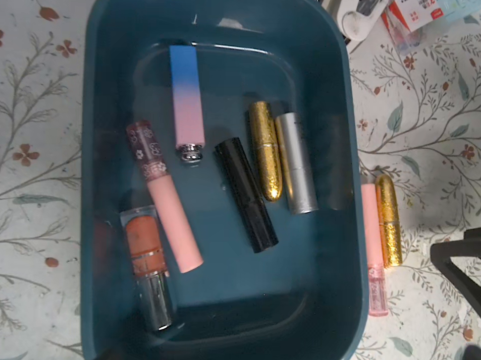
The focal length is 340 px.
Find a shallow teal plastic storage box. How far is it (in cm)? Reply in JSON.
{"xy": [269, 322], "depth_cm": 25.8}
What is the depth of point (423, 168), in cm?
33.0
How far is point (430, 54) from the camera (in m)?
0.355
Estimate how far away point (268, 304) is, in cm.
26.1
